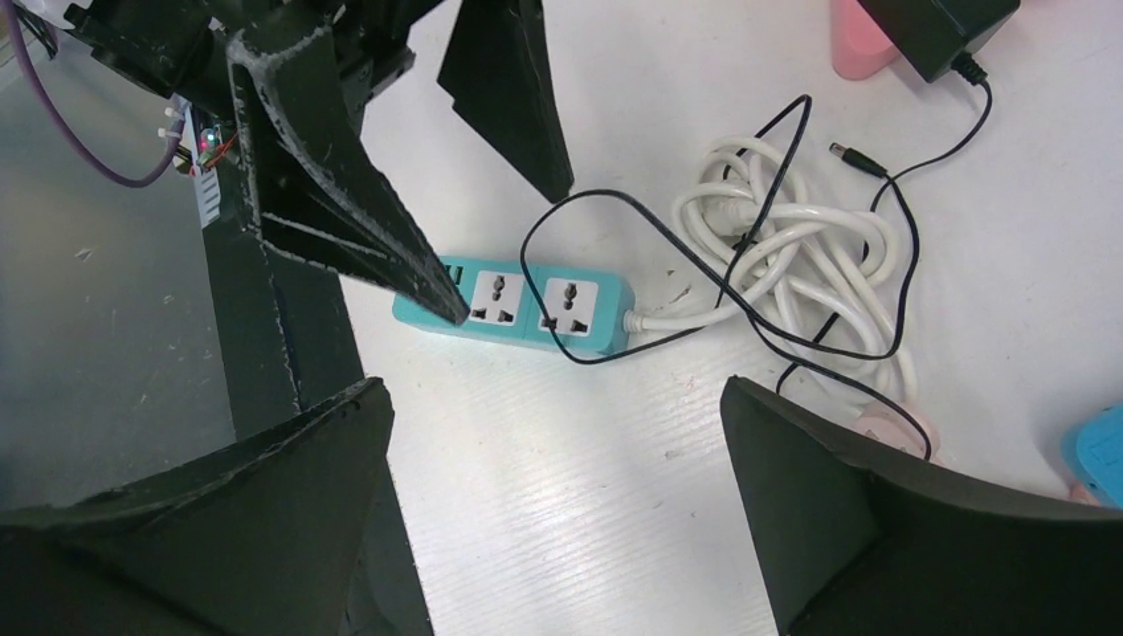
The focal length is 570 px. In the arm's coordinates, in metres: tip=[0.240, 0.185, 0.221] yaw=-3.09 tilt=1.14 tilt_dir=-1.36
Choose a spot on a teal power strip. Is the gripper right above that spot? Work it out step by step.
Teal power strip: pixel (591, 298)
Going straight down, the gripper lands at: (674, 429)
Error right in the image ≈ -0.040 m
Error up in the image ≈ 0.076 m
Image right, in the arm's axes = (cos(yaw), sin(yaw)) = (cos(-3.09), sin(-3.09)) = (-0.999, -0.052)
Image up, in the arm's axes = (-sin(yaw), cos(yaw)) = (0.052, -0.999)
Move = error right · image right + error up · image up = -0.040 · (-0.999, -0.052) + 0.076 · (0.052, -0.999) = (0.044, -0.074) m
Goal = tip + move = (0.240, 0.185) + (0.044, -0.074) = (0.284, 0.111) m
Length of the move = √(0.044² + (-0.074)²) = 0.086 m
Lined up (within 0.02 m)? 0.086 ≥ 0.02, so no
